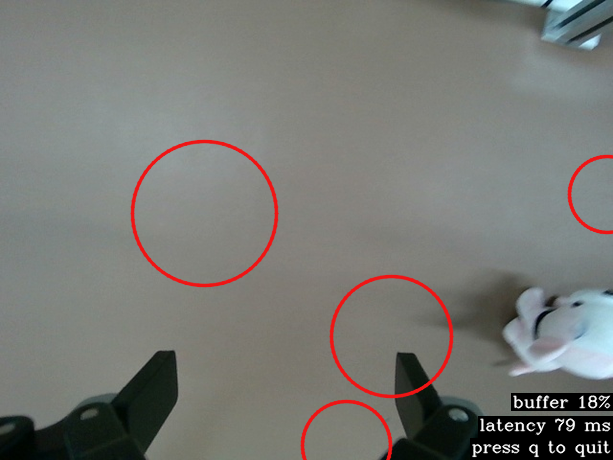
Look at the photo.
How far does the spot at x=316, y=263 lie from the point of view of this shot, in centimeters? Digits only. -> 59.0
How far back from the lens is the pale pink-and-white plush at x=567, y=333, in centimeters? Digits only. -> 45.1
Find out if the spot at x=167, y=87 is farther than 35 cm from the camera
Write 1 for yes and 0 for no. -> 1
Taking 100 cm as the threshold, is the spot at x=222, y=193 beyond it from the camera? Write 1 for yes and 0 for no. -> 0
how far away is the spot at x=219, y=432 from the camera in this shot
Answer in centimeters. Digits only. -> 62.6
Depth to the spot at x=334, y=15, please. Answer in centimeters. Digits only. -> 54.5
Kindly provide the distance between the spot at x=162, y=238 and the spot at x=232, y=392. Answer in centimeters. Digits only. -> 28.0
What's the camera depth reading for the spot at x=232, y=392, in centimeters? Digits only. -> 61.7
